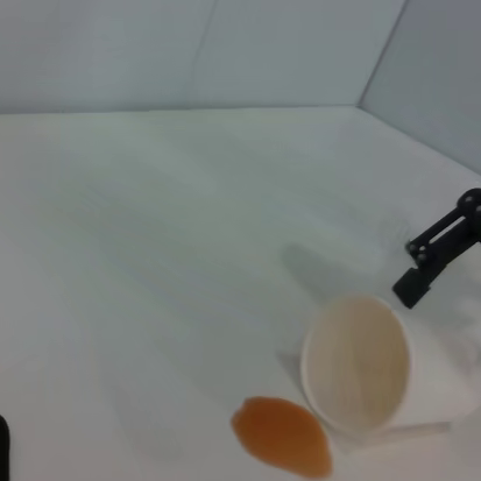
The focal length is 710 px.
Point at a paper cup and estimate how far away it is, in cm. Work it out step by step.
Pixel: (381, 374)
Edges: (306, 341), (467, 413)
Apparent span = √((467 - 306)² + (413 - 341)²) = 176 px
Real span ≈ 9.6 cm
Distance = focal length · real span / apparent span = 710 · 9.6 / 176 = 38.7 cm
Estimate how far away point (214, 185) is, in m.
0.598
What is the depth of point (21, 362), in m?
0.334
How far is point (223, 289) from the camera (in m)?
0.456
